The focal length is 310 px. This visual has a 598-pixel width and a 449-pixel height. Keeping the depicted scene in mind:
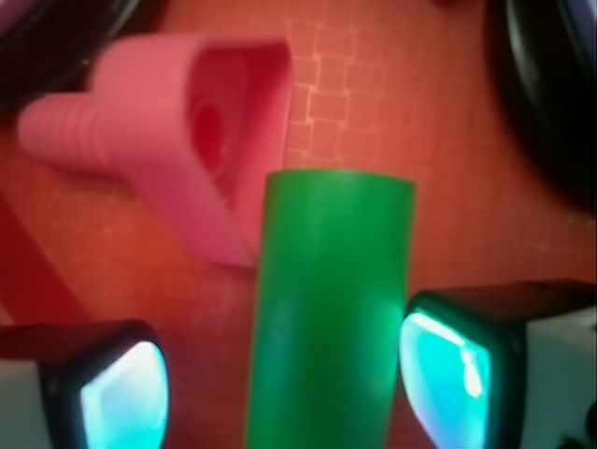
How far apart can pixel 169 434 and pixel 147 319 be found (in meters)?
0.032

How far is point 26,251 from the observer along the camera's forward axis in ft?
0.252

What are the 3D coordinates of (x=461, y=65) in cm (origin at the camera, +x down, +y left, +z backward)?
(-4.1, -4.5, -7.4)

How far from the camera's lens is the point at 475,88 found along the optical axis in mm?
74

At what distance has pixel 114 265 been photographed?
0.077 metres

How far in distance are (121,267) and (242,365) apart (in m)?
0.040

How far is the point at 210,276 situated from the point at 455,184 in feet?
0.214

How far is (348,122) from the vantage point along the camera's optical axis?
75 millimetres

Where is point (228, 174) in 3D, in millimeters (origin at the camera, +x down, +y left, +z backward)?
(-12, 12, -66)

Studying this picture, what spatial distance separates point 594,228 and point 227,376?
106 millimetres

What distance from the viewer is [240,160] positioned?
69mm

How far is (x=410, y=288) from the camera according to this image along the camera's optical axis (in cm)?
7.6

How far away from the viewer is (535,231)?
0.246 ft

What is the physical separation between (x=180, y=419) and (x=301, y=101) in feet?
0.286

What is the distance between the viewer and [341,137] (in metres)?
0.075

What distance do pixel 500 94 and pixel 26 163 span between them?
0.409ft

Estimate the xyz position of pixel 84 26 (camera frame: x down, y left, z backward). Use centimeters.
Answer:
(-4.3, 4.3, -6.1)

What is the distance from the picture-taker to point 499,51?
2.81 inches
